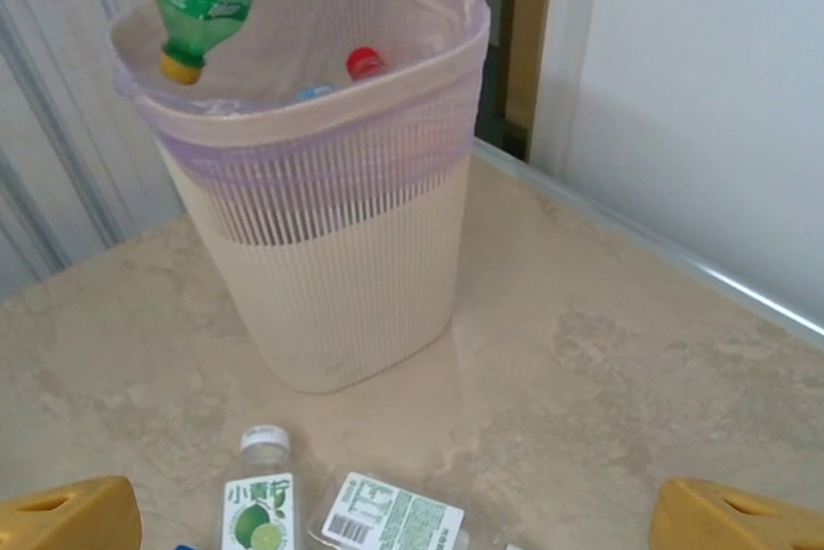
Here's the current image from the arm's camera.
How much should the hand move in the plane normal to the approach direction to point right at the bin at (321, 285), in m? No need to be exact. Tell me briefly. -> The gripper should go 0.06 m left and 0.12 m down.
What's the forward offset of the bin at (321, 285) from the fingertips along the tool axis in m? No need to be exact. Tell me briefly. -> About 0.33 m.
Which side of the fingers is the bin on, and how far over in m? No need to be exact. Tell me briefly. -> Looks like 0.06 m left.
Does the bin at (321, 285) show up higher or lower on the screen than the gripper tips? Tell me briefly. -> In the photo, the bin at (321, 285) appears higher than the gripper tips.
